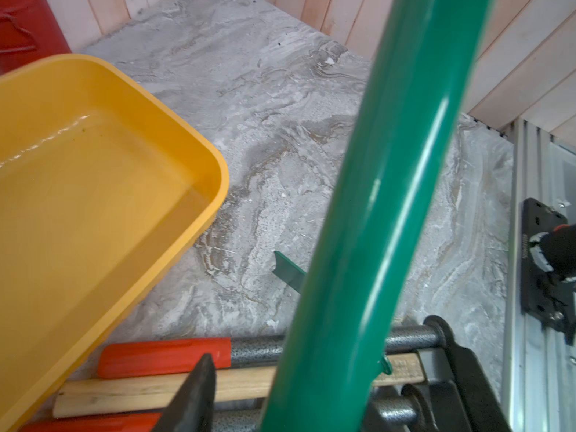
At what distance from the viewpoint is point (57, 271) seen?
223 mm

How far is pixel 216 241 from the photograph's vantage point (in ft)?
0.92

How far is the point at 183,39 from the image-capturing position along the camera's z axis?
410 mm

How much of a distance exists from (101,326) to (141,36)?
16.78 inches

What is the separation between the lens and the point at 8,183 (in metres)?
0.24

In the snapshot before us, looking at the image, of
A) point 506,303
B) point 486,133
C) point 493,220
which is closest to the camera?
point 506,303

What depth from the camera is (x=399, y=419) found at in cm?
23.9

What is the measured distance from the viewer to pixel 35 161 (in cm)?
25.6

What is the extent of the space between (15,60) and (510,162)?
0.75 metres

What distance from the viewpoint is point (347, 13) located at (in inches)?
21.44

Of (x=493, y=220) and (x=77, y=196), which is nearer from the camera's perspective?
(x=77, y=196)

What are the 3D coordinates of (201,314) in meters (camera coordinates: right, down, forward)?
(-0.090, 0.095, 0.246)

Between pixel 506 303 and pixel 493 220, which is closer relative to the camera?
pixel 506 303

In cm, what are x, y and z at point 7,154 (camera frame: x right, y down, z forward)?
(-30.2, -6.2, 24.2)

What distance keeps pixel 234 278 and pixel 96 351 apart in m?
0.14

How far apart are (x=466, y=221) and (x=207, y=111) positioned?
0.42 metres

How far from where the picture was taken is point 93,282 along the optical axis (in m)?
0.23

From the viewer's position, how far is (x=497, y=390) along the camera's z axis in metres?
0.30

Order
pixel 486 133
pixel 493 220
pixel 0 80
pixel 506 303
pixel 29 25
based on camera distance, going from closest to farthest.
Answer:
pixel 0 80
pixel 29 25
pixel 506 303
pixel 493 220
pixel 486 133

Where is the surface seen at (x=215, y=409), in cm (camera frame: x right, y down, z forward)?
(-6.7, 16.6, 21.8)

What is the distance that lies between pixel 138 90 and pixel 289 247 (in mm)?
229

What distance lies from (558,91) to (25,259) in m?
0.82

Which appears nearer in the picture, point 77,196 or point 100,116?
point 77,196
